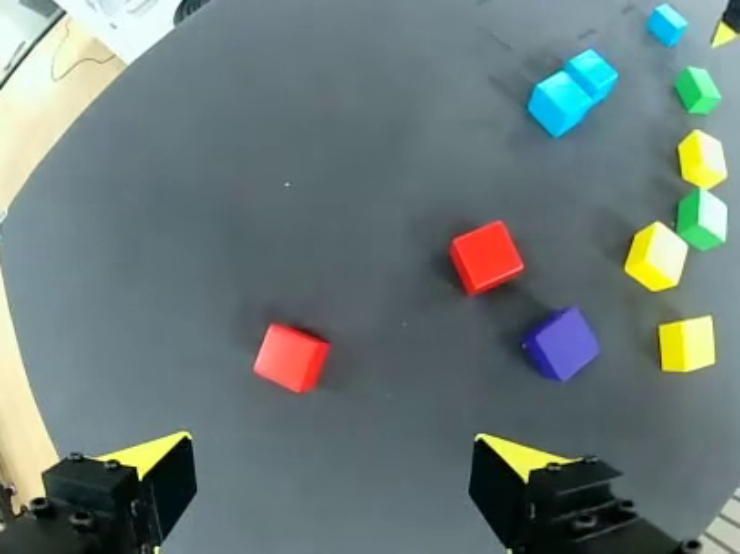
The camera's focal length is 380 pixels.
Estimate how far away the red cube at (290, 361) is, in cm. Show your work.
Real size ≈ 3.3 cm
Opposite edges: (281, 387), (301, 332)
Size in the image = √((301 - 281)² + (387 - 332)²) = 59 px
Distance = focal length × real size / size in the image = 380 × 3.3 / 59 = 21.3 cm
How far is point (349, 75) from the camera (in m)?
0.257
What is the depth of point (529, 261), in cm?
21.3
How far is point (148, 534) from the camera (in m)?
0.072
